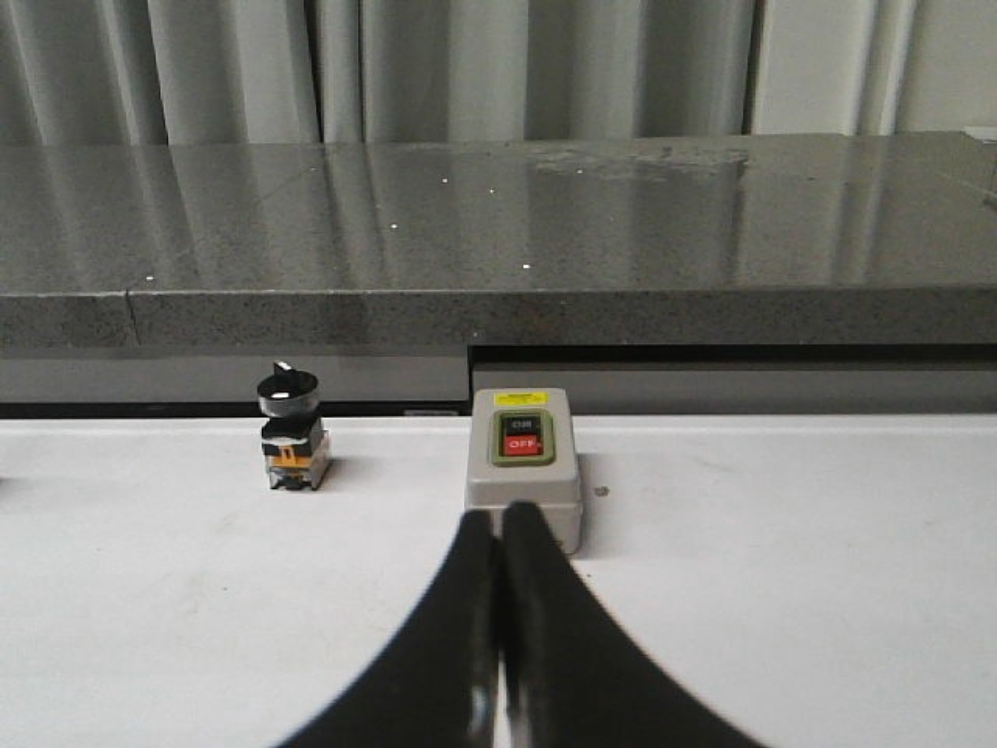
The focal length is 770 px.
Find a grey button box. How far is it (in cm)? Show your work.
Pixel: (527, 479)
Edge pixels: (468, 471), (580, 471)
Apparent size = 580 - 468 = 112 px
Physical size ≈ 5.7 cm
Distance = focal length * physical size / apparent size = 770 * 5.7 / 112 = 39.2 cm
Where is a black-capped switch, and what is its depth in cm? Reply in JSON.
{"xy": [293, 429], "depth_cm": 44.6}
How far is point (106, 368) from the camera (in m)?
0.54
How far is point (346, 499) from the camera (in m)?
0.46
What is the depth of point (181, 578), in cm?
39.4
